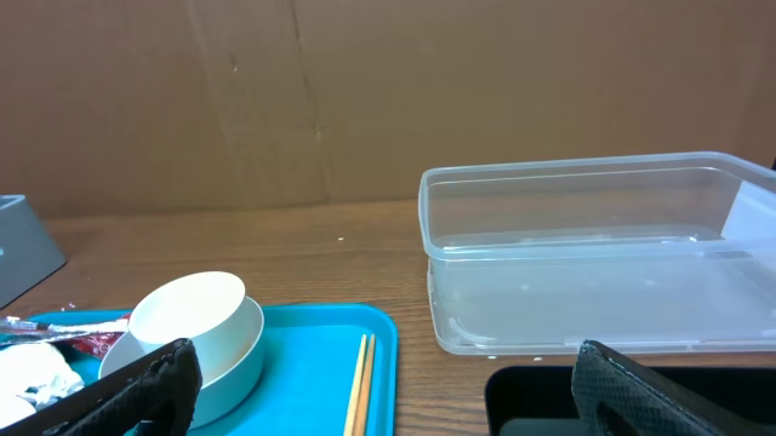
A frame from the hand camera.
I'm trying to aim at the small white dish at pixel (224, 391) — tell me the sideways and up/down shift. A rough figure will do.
Aiming the tool tip at the small white dish at pixel (224, 391) without moving forward requires 0.12 m to the left and 0.16 m down.
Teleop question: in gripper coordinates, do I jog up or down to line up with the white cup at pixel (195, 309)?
To aim directly at the white cup at pixel (195, 309), the end effector must shift, in its own frame, down.
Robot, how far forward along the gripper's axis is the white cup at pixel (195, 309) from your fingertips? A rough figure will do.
The forward offset of the white cup at pixel (195, 309) from the gripper's fingertips along the gripper's pointing direction is 0.16 m.
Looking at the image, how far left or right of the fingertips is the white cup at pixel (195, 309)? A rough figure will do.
With respect to the gripper tips, the lateral displacement of the white cup at pixel (195, 309) is 0.14 m to the left.
